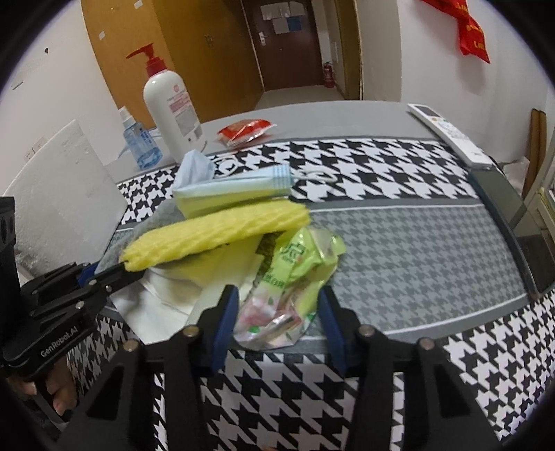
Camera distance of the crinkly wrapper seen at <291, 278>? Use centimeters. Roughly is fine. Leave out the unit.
11

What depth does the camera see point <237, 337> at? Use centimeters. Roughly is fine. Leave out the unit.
11

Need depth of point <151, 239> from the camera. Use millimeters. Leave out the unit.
116

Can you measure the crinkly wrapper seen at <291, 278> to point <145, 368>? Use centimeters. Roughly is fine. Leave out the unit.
8

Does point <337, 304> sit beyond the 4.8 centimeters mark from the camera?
Yes.

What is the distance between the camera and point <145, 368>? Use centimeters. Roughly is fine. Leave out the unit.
6

